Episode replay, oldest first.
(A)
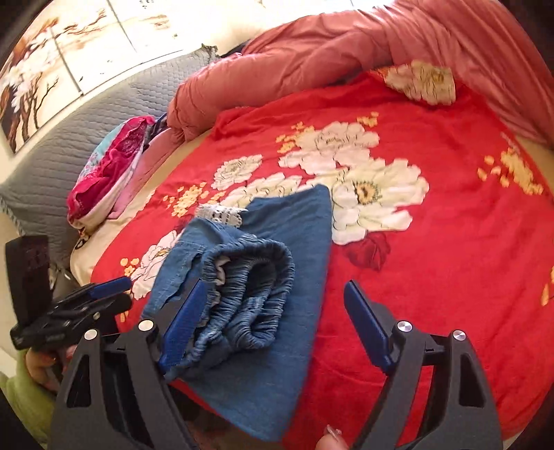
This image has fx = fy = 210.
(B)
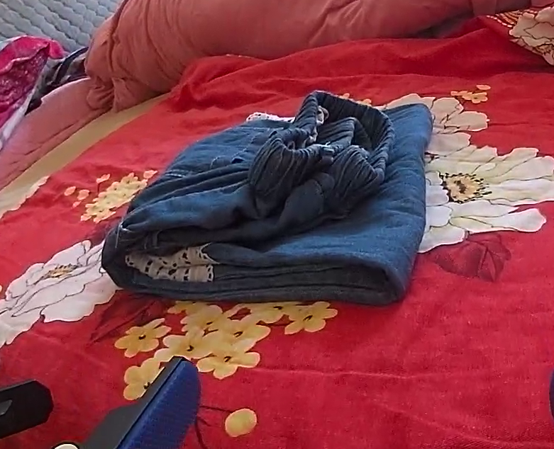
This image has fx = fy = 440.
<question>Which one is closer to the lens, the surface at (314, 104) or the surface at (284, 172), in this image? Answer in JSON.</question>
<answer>{"answer": "surface at (284, 172)"}</answer>
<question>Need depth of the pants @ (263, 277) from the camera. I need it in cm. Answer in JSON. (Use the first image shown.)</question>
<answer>{"answer_cm": 16.0}</answer>
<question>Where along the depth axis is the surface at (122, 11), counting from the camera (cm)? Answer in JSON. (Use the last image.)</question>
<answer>{"answer_cm": 84.8}</answer>
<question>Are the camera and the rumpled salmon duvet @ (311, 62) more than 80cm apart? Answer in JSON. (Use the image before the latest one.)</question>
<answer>{"answer": false}</answer>
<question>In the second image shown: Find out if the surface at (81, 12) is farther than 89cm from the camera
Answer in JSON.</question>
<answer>{"answer": true}</answer>
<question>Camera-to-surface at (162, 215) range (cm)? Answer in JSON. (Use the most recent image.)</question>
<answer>{"answer_cm": 22.9}</answer>
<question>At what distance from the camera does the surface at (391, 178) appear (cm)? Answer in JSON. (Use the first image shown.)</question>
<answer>{"answer_cm": 22.8}</answer>
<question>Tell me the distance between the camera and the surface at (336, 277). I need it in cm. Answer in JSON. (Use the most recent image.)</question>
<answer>{"answer_cm": 19.9}</answer>
